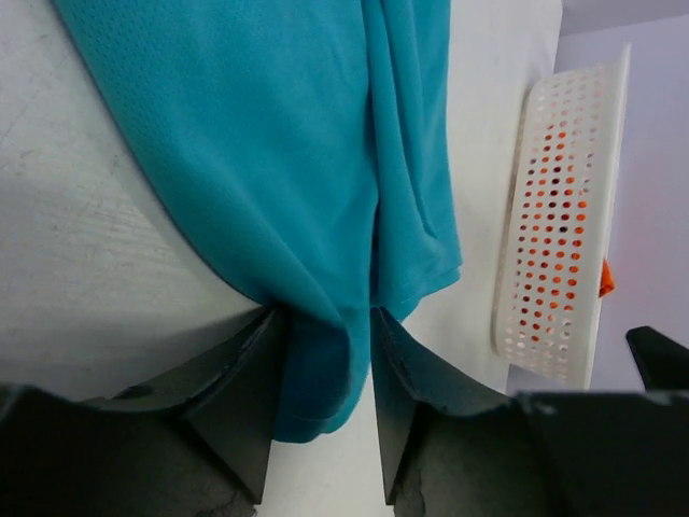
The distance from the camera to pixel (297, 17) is 131 millimetres.
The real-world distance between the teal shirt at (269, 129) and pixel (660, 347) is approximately 227 millimetres.
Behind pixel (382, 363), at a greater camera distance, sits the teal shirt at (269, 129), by 23 millimetres.
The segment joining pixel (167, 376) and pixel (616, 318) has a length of 601 millimetres.
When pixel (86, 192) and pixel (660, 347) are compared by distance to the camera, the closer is pixel (86, 192).
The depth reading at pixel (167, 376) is 84 millimetres.
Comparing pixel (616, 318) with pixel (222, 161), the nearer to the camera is pixel (222, 161).
